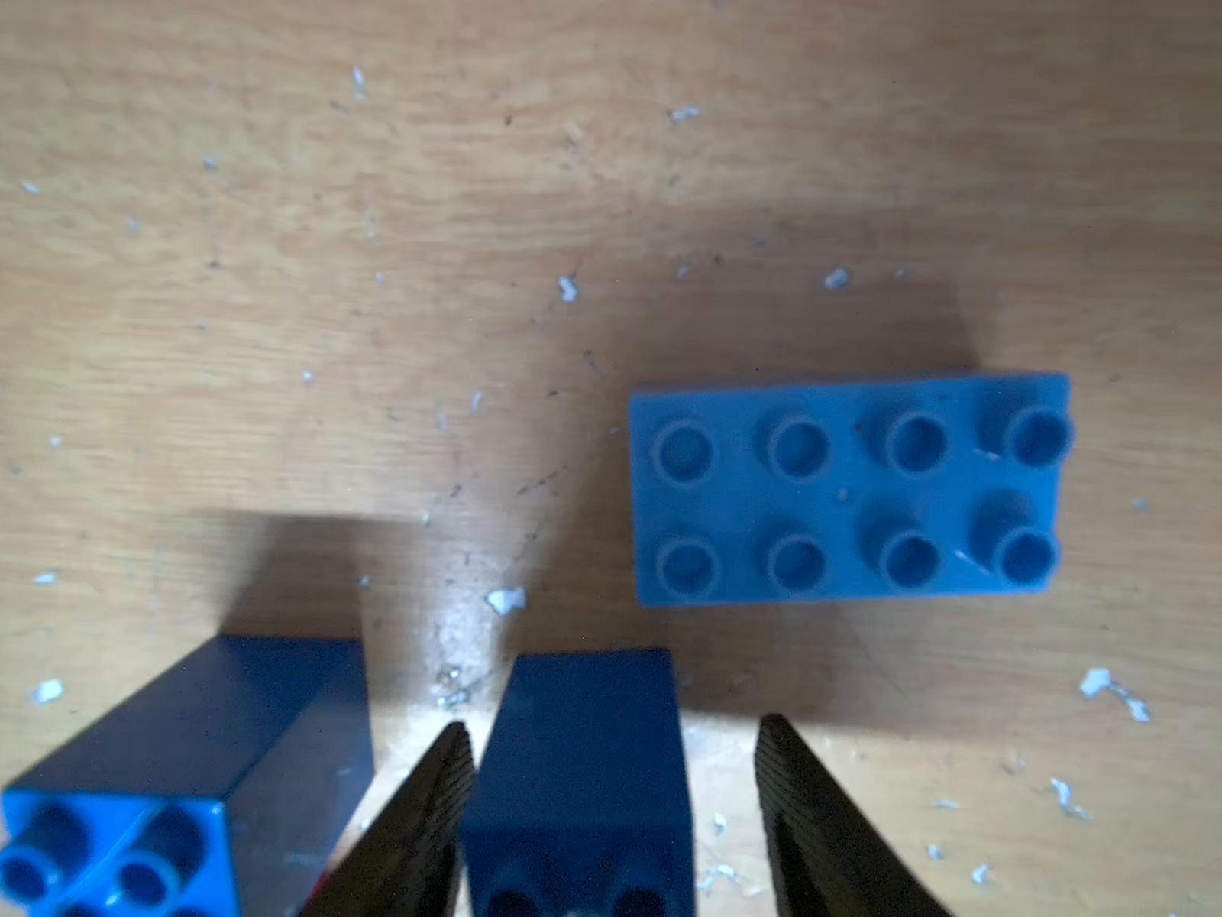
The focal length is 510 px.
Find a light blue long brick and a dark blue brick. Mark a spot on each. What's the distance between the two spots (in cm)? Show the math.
Light blue long brick: at (847, 488), depth ≈ 7.7 cm
Dark blue brick: at (582, 779), depth ≈ 7.2 cm
Gap across the image ≈ 5.5 cm
Depth gap = 7.7 - 7.2 = 0.5 cm
Straight-line distance = √(gap across the image² + depth gap²) = √(5.5² + 0.5²) = 5.5 cm
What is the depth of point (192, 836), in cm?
7.0
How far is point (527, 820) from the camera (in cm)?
6.6
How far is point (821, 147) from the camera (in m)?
0.084
